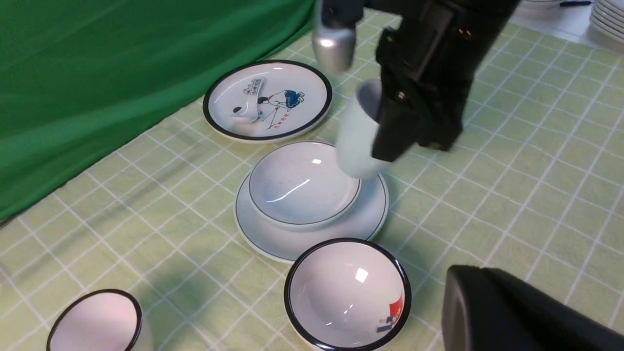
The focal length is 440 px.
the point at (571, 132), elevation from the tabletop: 0 mm
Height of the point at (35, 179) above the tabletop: 25 mm
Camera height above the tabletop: 414 mm
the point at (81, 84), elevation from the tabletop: 99 mm
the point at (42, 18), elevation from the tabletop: 189 mm
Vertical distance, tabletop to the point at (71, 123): 61 mm
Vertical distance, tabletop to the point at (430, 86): 245 mm
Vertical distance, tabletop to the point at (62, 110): 80 mm
